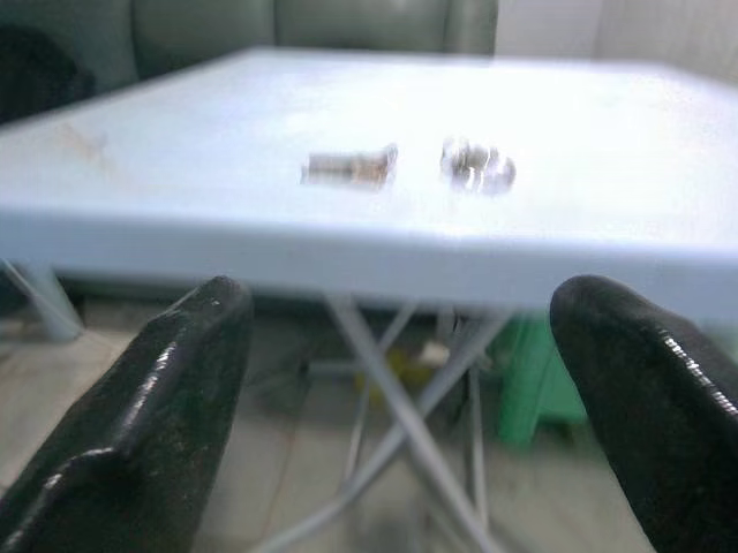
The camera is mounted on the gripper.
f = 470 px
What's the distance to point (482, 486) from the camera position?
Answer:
The camera is 75.4 cm from point (482, 486).
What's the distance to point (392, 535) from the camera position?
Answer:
The camera is 82.2 cm from point (392, 535).
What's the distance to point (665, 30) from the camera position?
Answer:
The camera is 110.4 cm from point (665, 30).
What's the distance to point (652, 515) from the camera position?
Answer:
The camera is 6.9 cm from point (652, 515).
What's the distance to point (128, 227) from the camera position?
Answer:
The camera is 26.2 cm from point (128, 227).
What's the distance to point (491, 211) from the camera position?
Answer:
The camera is 26.0 cm from point (491, 211).
